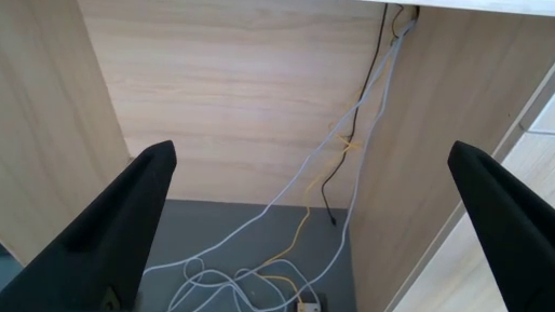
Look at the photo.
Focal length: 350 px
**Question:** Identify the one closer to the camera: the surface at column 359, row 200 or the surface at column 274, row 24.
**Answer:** The surface at column 274, row 24.

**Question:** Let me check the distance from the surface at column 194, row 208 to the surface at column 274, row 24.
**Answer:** 703 mm.

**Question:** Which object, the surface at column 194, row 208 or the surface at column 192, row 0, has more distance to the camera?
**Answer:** The surface at column 194, row 208.

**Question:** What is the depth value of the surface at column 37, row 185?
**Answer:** 750 mm.

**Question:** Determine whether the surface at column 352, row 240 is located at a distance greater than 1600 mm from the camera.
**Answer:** No.

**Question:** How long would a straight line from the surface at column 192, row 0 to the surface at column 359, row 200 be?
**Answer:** 720 mm.

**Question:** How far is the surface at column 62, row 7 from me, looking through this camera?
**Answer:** 796 mm.

